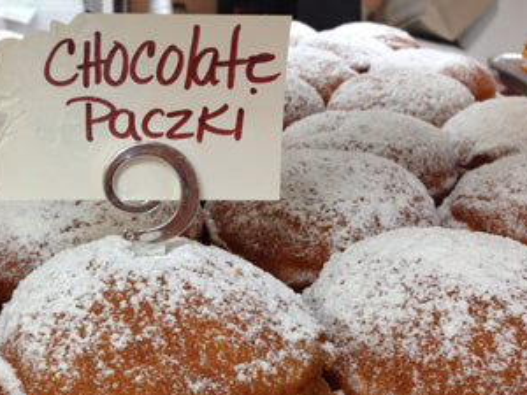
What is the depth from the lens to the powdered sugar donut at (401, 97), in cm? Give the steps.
Edge pixels: (343, 82), (475, 102)
Real size across the line of sight ≈ 8.1 cm
Size in pixels = √((475 − 343)² + (102 − 82)²) = 134 px
Focal length ≈ 590 px
Depth = focal length × real size / size in pixels = 590 × 8.1 / 134 = 35.7 cm
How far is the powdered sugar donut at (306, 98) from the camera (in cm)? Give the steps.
Edge pixels: (290, 70), (290, 125)
Real size across the line of sight ≈ 3.4 cm
Size in pixels = 125 − 70 = 55 px
Depth = focal length × real size / size in pixels = 590 × 3.4 / 55 = 36.5 cm
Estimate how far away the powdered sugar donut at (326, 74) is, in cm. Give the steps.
Edge pixels: (290, 47), (336, 89)
Real size across the line of sight ≈ 4.6 cm
Size in pixels = √((336 − 290)² + (89 − 47)²) = 62 px
Depth = focal length × real size / size in pixels = 590 × 4.6 / 62 = 43.8 cm
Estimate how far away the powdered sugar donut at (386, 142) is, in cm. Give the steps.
Edge pixels: (288, 126), (456, 182)
Real size across the line of sight ≈ 8.4 cm
Size in pixels = √((456 − 288)² + (182 − 126)²) = 177 px
Depth = focal length × real size / size in pixels = 590 × 8.4 / 177 = 28.0 cm
